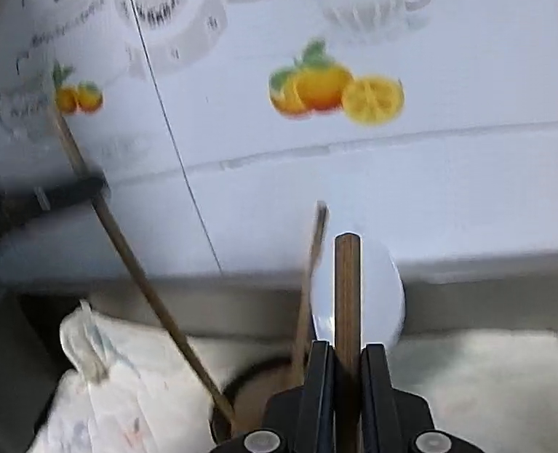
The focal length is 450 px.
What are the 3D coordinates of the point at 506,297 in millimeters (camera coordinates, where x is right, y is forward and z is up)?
(183, 325, -58)

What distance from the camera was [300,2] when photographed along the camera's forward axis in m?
0.288

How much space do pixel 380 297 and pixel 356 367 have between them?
15.7cm

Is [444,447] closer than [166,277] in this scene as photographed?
Yes

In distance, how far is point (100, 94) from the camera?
377 millimetres

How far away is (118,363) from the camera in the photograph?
508mm

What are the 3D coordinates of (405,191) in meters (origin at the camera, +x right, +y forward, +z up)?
(0.098, 0.337, 0.027)

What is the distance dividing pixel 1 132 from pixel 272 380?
0.411 metres

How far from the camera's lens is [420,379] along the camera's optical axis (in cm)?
36.5

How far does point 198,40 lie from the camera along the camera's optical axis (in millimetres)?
325

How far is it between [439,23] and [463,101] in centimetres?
5.9

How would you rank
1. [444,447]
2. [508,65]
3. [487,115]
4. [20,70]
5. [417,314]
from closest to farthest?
[444,447] < [508,65] < [487,115] < [417,314] < [20,70]

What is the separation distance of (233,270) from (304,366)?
0.154m

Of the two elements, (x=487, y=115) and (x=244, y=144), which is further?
(x=244, y=144)

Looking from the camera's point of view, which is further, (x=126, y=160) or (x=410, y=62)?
(x=126, y=160)

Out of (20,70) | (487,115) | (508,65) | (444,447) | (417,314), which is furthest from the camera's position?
(20,70)

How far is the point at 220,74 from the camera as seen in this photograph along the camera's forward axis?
0.335 metres

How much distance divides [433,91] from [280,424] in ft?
0.879

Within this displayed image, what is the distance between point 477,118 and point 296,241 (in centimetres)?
18.6

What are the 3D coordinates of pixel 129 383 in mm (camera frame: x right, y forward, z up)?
(-183, 489, -183)

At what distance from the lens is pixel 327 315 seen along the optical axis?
0.287 m

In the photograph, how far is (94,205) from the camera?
22.0 centimetres

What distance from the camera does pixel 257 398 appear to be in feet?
1.027
